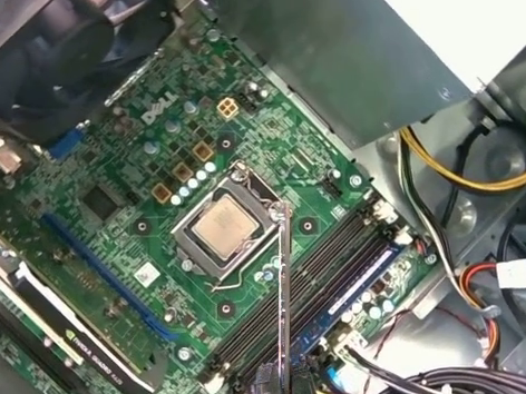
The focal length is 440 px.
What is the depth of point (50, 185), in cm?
27.7
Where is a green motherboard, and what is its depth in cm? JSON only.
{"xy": [143, 216], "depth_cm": 28.1}
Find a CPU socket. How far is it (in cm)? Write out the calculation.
Location: (230, 226)
Edge pixels: (194, 262), (267, 187)
Span in the image = sqrt((267 - 194)**2 + (262 - 187)**2) = 105 px
Actual span ~ 6.6 cm
Distance = focal length * actual span / span in the image = 440 * 6.6 / 105 = 27.7 cm
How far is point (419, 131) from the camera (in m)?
0.305
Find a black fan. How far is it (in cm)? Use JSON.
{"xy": [74, 21], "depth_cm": 16.7}
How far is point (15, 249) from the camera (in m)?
0.206
